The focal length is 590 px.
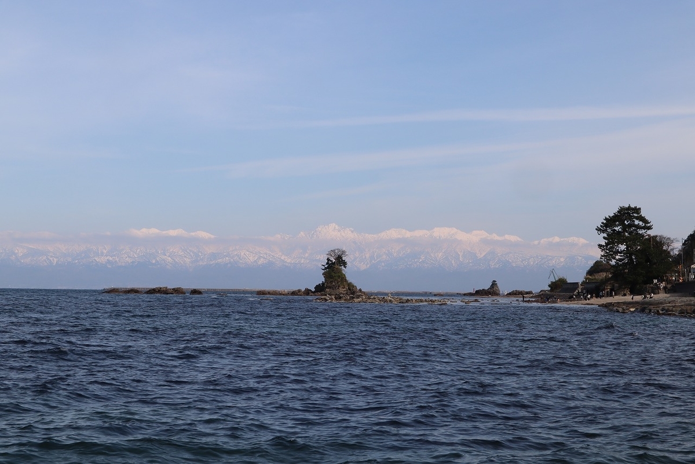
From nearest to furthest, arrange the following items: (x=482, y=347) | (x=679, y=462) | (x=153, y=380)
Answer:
1. (x=679, y=462)
2. (x=153, y=380)
3. (x=482, y=347)

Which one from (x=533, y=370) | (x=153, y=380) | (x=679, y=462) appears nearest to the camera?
(x=679, y=462)

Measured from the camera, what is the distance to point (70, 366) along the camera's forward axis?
27.6m

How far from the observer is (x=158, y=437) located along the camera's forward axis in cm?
1563

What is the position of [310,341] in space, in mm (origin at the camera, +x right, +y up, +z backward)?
(-2669, -7842, -42156)

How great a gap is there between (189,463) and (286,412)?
5.67 meters

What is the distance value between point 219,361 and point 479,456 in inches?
748

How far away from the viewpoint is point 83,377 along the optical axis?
24891 millimetres

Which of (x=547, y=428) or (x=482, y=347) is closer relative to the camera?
(x=547, y=428)

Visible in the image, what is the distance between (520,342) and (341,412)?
27338 millimetres

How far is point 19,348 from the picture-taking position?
33.7 metres

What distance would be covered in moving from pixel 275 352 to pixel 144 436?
63.6 ft

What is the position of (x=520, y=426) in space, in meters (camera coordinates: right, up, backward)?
(5.20, -5.81, -17.69)

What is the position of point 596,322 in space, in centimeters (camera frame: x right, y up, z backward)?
(2720, -989, -6438)

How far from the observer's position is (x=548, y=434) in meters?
16.6

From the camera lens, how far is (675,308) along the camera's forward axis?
78.6m

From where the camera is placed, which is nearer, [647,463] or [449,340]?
[647,463]

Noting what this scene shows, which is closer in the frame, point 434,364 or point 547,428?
point 547,428

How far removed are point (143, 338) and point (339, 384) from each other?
74.0 ft

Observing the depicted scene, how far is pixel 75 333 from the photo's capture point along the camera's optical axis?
43781mm

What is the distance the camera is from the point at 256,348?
37.4 metres

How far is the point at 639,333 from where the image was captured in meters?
49.3

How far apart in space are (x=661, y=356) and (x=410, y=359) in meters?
14.6
